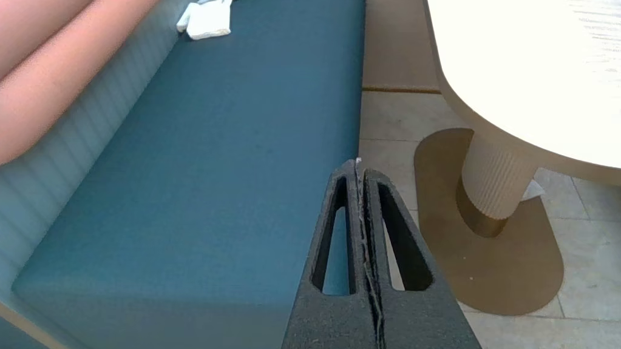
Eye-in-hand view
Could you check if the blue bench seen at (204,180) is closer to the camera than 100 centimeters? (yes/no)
Yes.
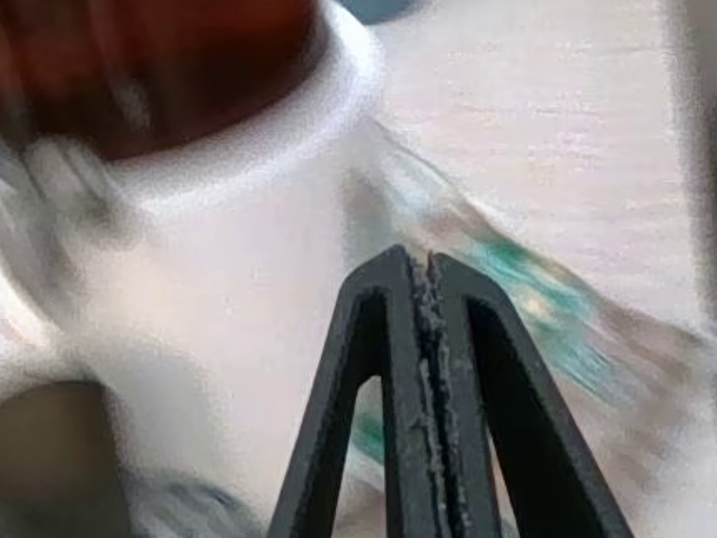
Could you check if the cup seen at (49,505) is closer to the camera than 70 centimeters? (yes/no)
Yes.
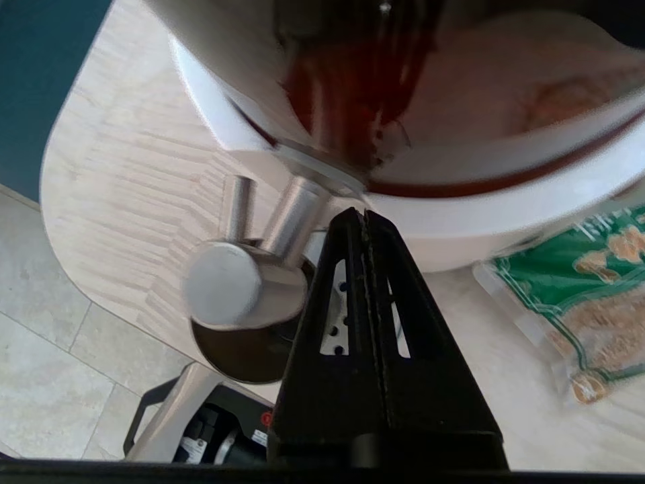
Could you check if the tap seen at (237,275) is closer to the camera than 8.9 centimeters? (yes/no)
No.
